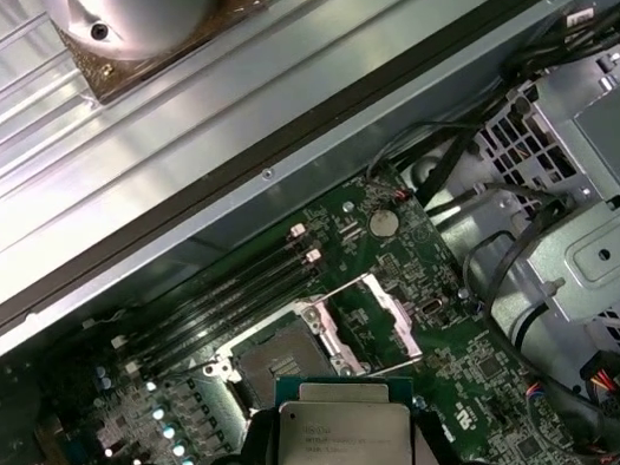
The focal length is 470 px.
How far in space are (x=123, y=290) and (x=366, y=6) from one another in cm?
28.9

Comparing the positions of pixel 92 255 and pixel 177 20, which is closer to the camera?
pixel 92 255

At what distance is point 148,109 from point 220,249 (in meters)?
0.150

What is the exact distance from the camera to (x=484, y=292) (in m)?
0.341

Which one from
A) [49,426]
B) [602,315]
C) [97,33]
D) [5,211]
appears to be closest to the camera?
[49,426]

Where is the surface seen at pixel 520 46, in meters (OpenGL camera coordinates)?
(0.121, 0.107, -0.275)

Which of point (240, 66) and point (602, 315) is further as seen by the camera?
point (240, 66)

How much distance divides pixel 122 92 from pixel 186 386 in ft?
0.783

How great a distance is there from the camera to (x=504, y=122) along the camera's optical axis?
0.302m

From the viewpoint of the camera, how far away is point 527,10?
0.645 feet

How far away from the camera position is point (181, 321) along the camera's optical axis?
0.331 meters

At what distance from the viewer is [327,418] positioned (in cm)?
14.3

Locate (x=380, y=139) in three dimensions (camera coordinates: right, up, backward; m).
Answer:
(0.042, 0.056, -0.285)

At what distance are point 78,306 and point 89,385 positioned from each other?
0.175 metres

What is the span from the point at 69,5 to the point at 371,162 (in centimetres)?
23.8

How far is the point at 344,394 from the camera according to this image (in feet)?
0.489

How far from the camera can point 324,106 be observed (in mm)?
192

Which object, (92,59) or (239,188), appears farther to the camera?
(92,59)

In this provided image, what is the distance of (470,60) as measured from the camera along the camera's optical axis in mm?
195

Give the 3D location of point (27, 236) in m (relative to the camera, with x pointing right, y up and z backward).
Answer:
(-0.231, -0.003, -0.369)

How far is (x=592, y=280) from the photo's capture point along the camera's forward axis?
25.0 cm

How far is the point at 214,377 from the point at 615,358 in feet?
0.840

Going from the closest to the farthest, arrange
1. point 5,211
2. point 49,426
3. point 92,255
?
1. point 92,255
2. point 49,426
3. point 5,211
